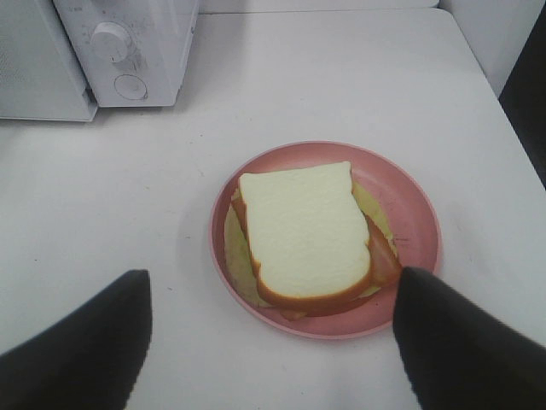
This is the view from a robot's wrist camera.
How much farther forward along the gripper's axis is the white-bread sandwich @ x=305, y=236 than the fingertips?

~20.8 cm

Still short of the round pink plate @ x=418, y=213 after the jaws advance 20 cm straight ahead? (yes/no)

yes

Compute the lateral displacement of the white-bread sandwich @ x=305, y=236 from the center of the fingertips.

3.1 cm to the right

